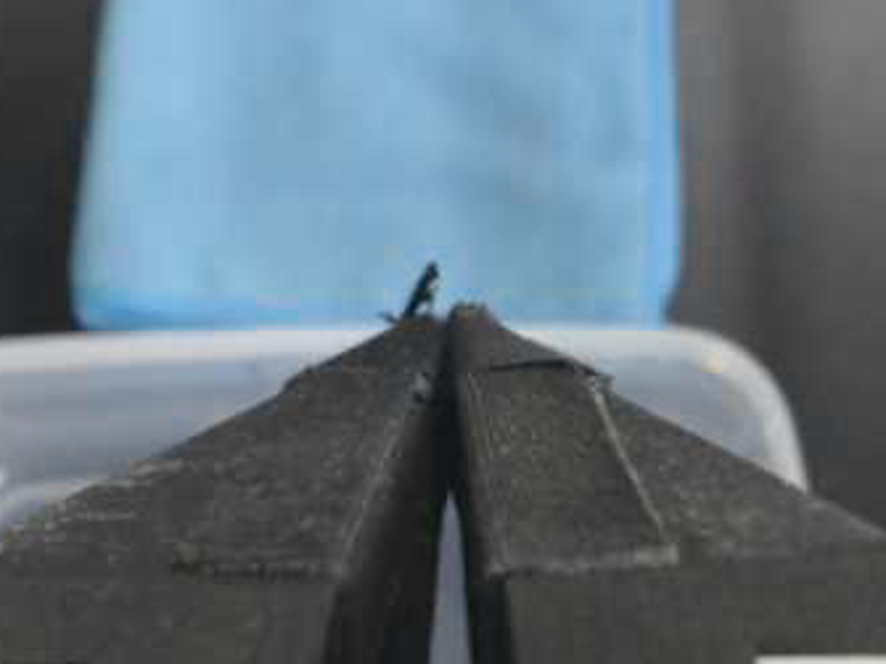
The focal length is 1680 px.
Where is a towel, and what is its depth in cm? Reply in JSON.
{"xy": [379, 78], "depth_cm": 44.5}
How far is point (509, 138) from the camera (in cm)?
43.7
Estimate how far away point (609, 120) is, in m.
0.439
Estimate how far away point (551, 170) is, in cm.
43.4
